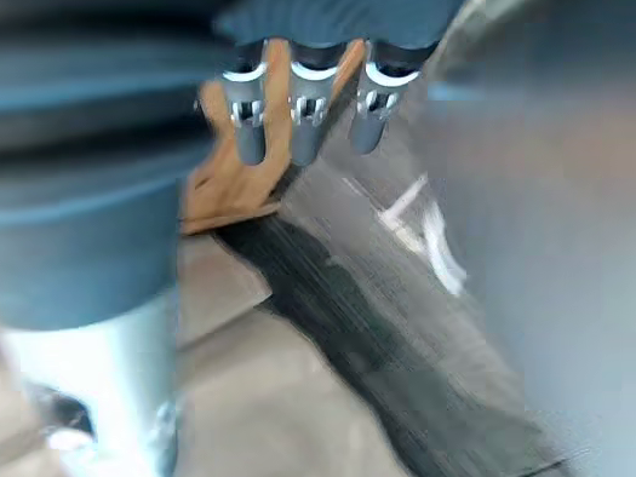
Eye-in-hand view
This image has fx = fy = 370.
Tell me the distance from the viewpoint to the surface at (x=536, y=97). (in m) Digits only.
0.108
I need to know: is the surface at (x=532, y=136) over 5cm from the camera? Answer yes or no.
yes
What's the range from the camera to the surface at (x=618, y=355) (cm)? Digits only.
9.1
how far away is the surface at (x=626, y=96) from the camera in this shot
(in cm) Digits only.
8.8
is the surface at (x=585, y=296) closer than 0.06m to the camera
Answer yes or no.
no
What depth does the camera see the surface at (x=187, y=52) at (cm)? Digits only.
4.8
